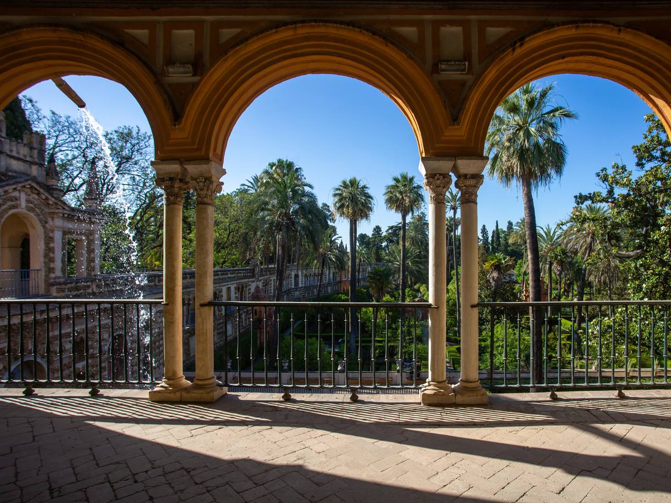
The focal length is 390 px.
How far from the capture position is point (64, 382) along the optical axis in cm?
457

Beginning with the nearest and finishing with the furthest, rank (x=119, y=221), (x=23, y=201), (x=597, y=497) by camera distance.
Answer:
1. (x=597, y=497)
2. (x=23, y=201)
3. (x=119, y=221)

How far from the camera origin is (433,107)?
13.7ft

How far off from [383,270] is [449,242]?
25.8 ft

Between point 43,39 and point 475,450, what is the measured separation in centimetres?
586

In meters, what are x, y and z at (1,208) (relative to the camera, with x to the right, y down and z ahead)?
(-9.97, -1.28, 12.13)

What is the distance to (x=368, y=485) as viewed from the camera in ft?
8.54

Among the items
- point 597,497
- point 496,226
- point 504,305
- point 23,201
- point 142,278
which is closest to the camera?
point 597,497

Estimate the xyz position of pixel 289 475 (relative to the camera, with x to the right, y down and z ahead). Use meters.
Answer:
(-0.31, 1.56, 2.75)

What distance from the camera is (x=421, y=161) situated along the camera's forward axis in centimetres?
426

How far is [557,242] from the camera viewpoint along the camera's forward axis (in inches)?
1342

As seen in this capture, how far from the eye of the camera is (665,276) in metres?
11.1

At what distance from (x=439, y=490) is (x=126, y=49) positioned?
196 inches

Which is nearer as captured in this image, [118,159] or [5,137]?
[5,137]

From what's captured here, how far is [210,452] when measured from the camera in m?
3.10

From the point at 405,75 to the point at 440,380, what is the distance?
10.8 feet

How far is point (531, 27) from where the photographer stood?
13.4ft

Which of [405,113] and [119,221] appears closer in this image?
[405,113]

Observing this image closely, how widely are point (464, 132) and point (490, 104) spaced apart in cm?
43

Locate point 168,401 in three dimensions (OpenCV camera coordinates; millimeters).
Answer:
(-1759, 1577, 4208)

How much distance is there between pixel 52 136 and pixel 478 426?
23.6 m

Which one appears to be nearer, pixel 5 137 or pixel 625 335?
pixel 625 335

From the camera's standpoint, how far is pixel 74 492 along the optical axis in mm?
2585
